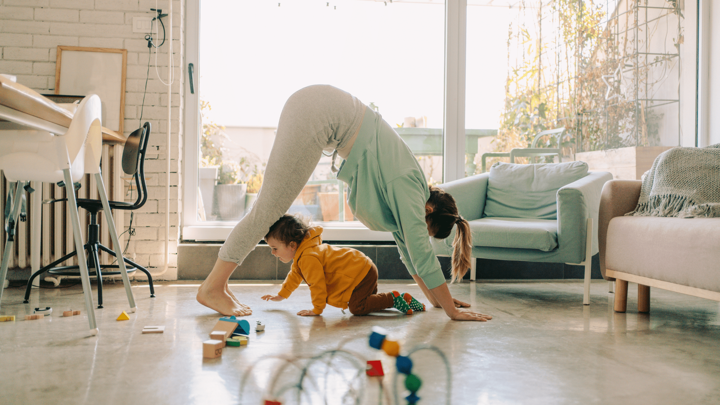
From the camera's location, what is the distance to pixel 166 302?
217cm

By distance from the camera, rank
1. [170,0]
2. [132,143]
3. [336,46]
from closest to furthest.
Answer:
[132,143] < [170,0] < [336,46]

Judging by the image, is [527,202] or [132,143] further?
[527,202]

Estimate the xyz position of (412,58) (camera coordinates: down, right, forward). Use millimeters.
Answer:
(-1031, 379, 3334)

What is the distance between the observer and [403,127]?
3334mm

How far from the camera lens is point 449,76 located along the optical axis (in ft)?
10.7

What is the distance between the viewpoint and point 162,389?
3.55 feet

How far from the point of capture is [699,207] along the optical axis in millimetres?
1735

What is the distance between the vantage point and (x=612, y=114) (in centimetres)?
334

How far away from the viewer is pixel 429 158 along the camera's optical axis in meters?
3.32

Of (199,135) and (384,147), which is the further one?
(199,135)

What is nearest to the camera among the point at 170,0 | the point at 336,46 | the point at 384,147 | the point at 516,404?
the point at 516,404

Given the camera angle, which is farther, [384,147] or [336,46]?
[336,46]

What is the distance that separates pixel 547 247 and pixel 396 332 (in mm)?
992

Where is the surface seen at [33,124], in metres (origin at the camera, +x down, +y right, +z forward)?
(-0.24, -1.02, 1.45)

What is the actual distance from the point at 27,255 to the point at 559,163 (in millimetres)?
3265

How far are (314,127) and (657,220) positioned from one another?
4.47 feet

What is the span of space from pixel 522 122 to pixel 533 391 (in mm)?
2597

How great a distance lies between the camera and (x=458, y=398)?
104 cm

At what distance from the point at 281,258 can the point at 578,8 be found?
2.89 m

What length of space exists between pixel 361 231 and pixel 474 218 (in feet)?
2.49

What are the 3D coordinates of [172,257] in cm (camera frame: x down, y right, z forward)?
(34, -115, 286)

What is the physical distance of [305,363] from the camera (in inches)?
49.8
